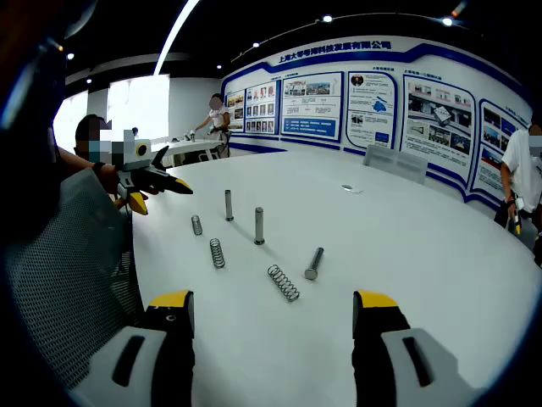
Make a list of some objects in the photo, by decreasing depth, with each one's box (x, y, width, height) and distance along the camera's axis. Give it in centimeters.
- information display board: [226, 89, 19, 43]; 380.4 cm
- information display board: [245, 81, 34, 53]; 323.9 cm
- information display board: [281, 72, 62, 70]; 238.1 cm
- information display board: [346, 72, 50, 76]; 165.9 cm
- white chair: [363, 145, 65, 40]; 84.0 cm
- metal pin: [225, 190, 9, 31]; 33.7 cm
- metal spring: [191, 215, 11, 21]; 29.8 cm
- metal pin: [254, 207, 11, 38]; 27.4 cm
- metal spring: [210, 238, 15, 30]; 22.3 cm
- metal pin: [305, 248, 19, 32]; 20.7 cm
- metal spring: [268, 265, 32, 37]; 19.4 cm

